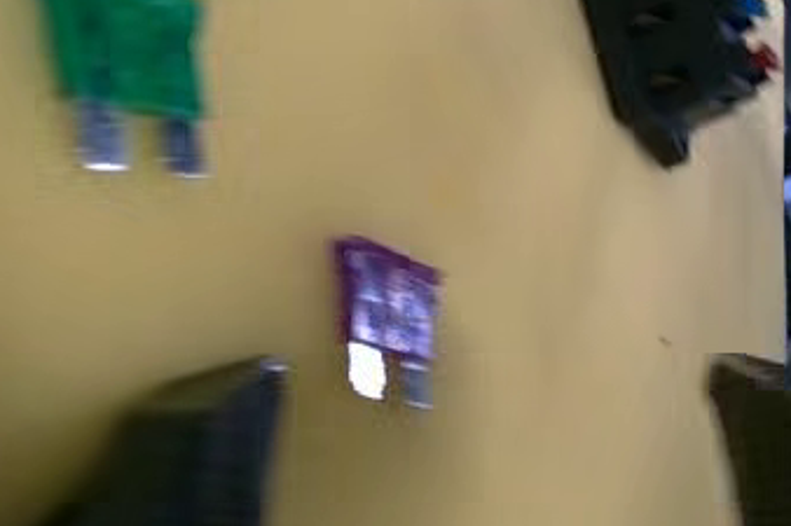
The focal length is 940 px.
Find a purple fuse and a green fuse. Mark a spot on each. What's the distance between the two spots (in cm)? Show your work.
Purple fuse: at (389, 314), depth ≈ 12.4 cm
Green fuse: at (122, 45), depth ≈ 9.6 cm
Offset across the image ≈ 3.9 cm
Depth offset = 12.4 − 9.6 = 2.8 cm
Total distance = √(offset across the image² + depth offset²) = √(3.9² + 2.8²) = 4.8 cm
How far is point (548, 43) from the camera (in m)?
0.22
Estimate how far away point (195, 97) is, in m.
0.10
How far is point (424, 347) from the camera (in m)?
0.13
